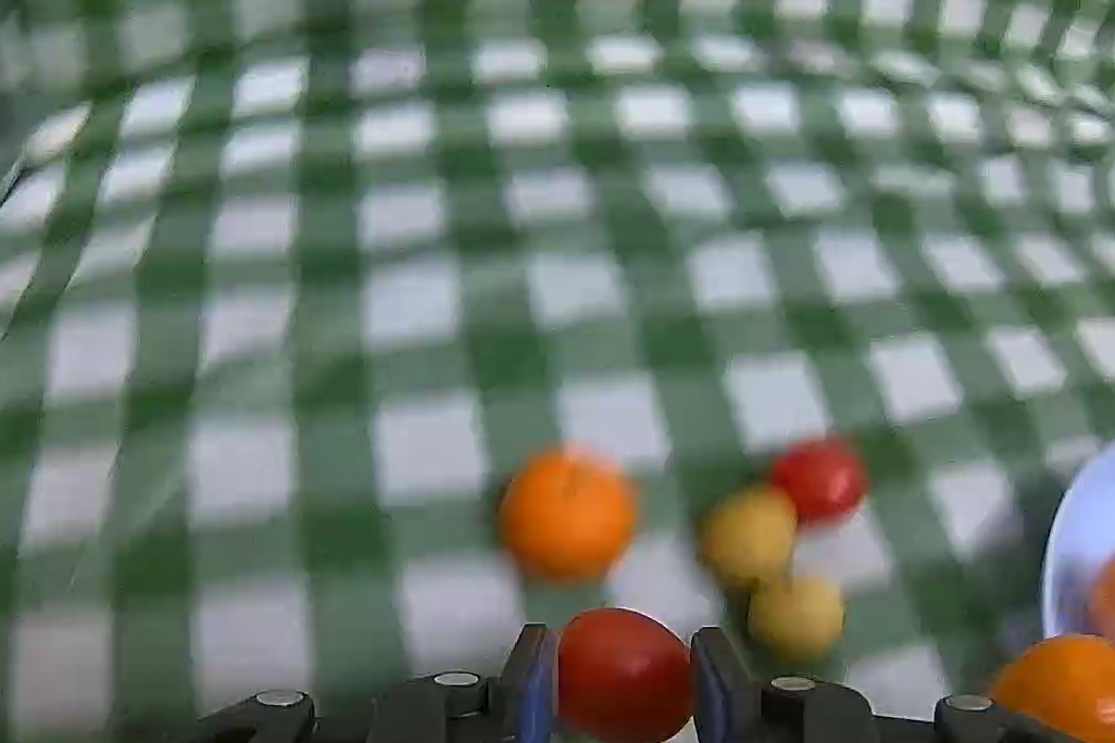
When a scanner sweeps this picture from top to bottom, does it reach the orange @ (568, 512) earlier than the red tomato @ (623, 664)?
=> Yes.
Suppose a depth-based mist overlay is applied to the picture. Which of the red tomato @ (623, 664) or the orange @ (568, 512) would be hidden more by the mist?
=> The orange.
